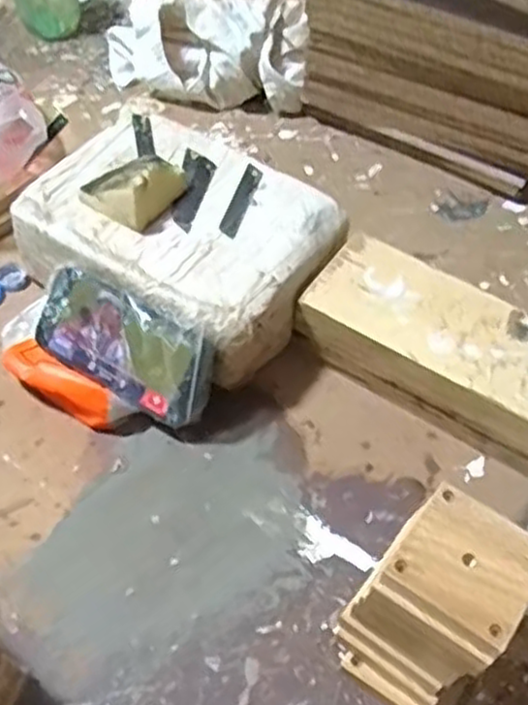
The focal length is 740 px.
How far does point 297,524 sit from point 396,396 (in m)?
0.157

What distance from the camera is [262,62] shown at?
0.908 m

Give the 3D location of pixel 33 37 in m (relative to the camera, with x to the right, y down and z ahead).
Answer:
(-0.310, -0.422, 1.016)

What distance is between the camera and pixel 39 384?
654 millimetres

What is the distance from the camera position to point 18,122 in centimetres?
79.9

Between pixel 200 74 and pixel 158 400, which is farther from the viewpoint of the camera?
pixel 200 74

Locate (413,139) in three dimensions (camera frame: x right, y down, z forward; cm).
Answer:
(17.4, -24.8, 89.5)

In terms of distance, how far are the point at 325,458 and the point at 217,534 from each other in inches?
4.81

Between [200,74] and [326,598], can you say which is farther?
[200,74]

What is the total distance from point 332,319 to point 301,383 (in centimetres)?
7.4

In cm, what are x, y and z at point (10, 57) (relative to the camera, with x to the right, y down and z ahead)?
(-34.2, -39.5, 101.4)

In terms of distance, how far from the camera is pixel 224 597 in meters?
0.573

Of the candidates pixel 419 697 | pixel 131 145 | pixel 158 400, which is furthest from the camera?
pixel 131 145

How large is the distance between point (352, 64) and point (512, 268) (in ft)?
0.941

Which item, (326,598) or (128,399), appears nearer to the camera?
(326,598)

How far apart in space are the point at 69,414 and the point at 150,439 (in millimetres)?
76

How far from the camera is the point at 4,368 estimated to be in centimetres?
67.3

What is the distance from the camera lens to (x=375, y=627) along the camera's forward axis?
500mm

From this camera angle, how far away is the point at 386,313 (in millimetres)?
675

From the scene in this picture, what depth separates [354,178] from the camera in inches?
34.91

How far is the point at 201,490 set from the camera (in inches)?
25.02

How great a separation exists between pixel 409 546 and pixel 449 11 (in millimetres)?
554

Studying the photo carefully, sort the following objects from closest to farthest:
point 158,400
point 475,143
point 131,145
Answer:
1. point 158,400
2. point 131,145
3. point 475,143
